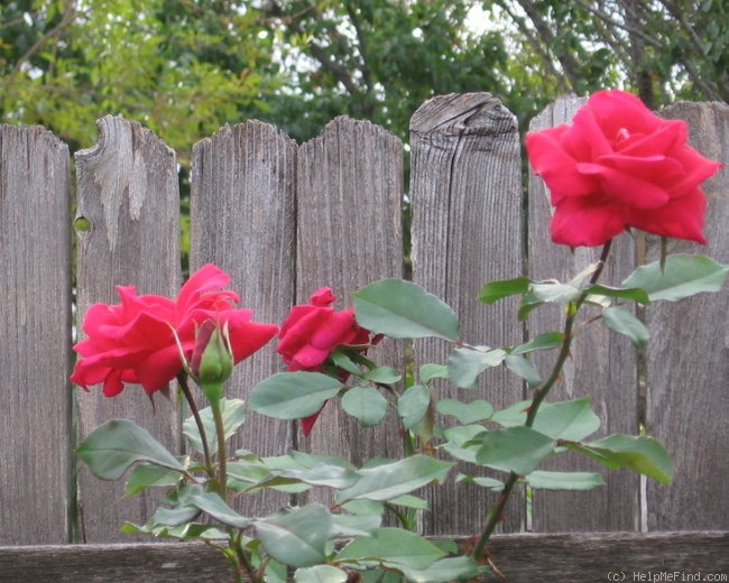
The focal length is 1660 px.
**Question:** between the thorny stem at (538, 399) and the weathered wood plank at (468, 255) which is further from camera
**Answer:** the weathered wood plank

**Question:** Determine whether the green leaf at (396, 479) is positioned at a distance of less than 51 cm from the camera. Write 1 for yes and 0 for no.
**Answer:** 0

**Question:** Is pixel (122, 270) farther from the camera than the rose bloom at (156, 329), or is it the other way around?
**Answer:** pixel (122, 270)

**Question:** Is pixel (671, 145) more in the foreground than pixel (496, 129)? Write 1 for yes and 0 for no.
**Answer:** 1

